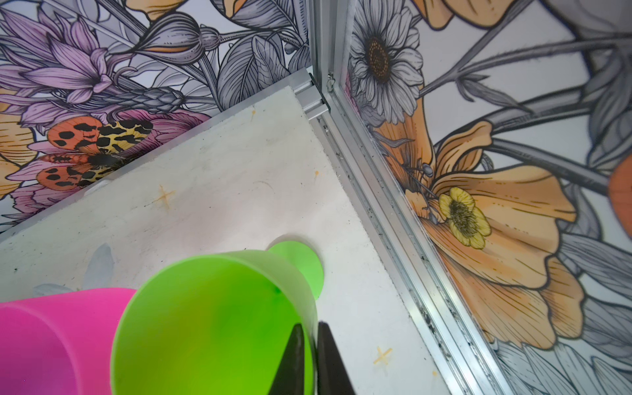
**Question:** Suppose a lens blur is added that grows stronger with distance from the camera. Which of the fabric butterfly at [97, 140] or the adjoining stem at [569, 170] would be less blurred?
A. the adjoining stem
B. the fabric butterfly
**Answer:** A

**Question:** Looking from the camera, where would a wedge on the fabric butterfly at [97, 140] stop it from drifting sideways into the adjoining stem at [569, 170], right or left?
A. left
B. right
**Answer:** B

**Question:** Would someone who claims the fabric butterfly at [97, 140] lies right of the image centre be mistaken?
A. no
B. yes
**Answer:** B

